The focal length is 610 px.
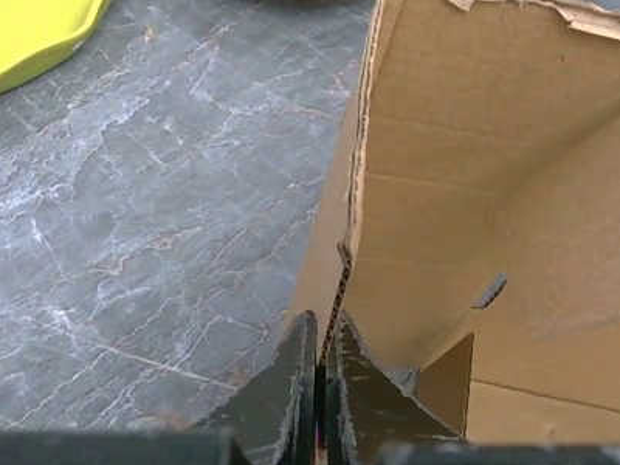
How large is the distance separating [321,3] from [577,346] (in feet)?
0.78

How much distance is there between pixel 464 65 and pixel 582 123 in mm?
32

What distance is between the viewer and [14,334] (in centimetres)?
24.1

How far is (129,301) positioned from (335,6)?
21.0 cm

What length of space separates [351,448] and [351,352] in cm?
4.2

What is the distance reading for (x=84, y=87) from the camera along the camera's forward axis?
30.1 centimetres

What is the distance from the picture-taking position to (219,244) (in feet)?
0.90

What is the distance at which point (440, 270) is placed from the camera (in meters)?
0.19

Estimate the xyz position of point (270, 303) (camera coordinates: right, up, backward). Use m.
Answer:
(-0.017, -0.031, -0.264)

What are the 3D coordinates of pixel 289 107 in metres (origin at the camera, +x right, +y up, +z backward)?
(-0.011, 0.064, -0.316)

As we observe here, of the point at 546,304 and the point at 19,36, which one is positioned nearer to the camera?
the point at 546,304

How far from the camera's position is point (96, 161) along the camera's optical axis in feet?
0.93

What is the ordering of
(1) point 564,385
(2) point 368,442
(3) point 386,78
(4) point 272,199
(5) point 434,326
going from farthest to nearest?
(4) point 272,199 > (1) point 564,385 > (5) point 434,326 > (3) point 386,78 > (2) point 368,442

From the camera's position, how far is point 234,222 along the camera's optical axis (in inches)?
11.03

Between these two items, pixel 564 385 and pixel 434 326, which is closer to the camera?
pixel 434 326

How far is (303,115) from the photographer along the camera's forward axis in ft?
1.03

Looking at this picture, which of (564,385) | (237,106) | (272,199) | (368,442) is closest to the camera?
(368,442)

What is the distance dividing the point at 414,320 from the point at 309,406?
13.5 cm

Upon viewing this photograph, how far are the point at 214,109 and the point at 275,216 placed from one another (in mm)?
67

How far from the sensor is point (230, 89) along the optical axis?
31.6cm

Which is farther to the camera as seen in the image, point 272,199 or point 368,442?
point 272,199

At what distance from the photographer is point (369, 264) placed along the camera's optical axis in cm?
18.7

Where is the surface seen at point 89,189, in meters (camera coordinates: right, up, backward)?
(-0.099, 0.019, -0.276)
